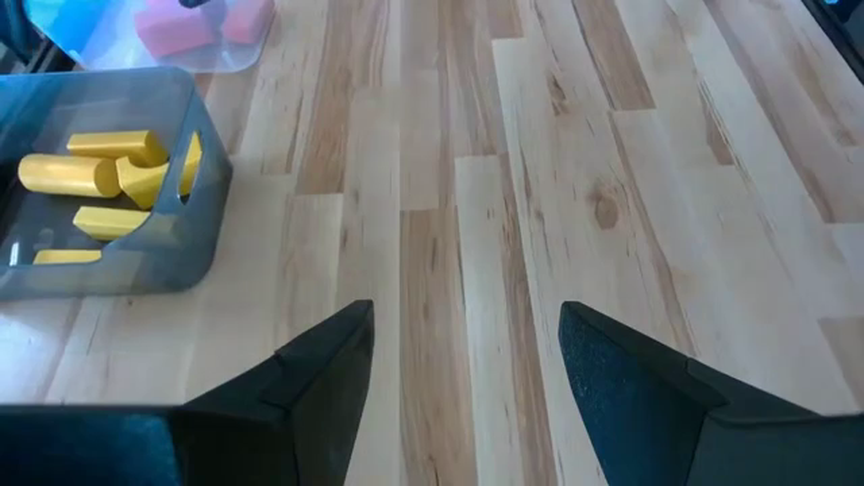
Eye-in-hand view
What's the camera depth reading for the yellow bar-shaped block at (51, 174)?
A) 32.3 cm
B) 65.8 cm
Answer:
A)
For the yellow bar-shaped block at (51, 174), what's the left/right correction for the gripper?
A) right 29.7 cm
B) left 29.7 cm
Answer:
B)
